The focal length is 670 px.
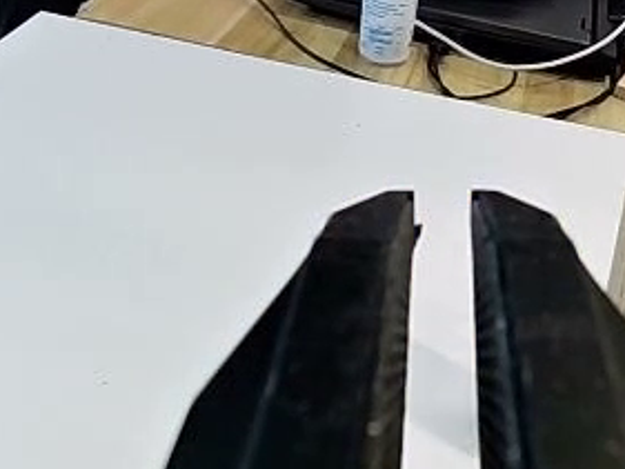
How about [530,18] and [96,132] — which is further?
[530,18]

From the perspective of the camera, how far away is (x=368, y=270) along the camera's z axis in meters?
0.078

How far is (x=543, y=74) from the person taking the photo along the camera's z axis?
472 millimetres

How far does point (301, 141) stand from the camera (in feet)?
1.300

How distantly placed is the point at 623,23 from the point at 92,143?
364 millimetres

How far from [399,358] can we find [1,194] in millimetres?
334

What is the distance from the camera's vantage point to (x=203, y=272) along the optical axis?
1.062 feet

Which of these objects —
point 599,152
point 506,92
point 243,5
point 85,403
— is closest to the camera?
point 85,403

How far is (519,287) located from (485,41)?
0.440 m

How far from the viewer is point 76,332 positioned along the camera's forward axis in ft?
0.989

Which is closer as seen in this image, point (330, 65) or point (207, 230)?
point (207, 230)

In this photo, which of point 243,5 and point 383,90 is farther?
point 243,5

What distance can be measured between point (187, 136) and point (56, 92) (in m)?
0.087

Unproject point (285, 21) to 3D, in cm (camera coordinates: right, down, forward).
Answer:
(-1.9, -16.1, 51.2)

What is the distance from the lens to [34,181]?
0.369 meters

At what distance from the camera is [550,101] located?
447mm

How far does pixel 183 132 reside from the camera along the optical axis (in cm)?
40.1

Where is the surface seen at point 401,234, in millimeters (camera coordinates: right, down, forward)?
(11, 0, 85)

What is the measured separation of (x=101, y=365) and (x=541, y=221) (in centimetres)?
24.1

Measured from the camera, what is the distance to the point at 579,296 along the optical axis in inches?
2.57

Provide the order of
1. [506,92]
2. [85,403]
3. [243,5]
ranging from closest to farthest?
[85,403]
[506,92]
[243,5]

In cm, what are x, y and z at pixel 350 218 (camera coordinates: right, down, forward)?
(0.5, -0.2, 8.8)

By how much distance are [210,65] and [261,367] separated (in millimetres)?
408
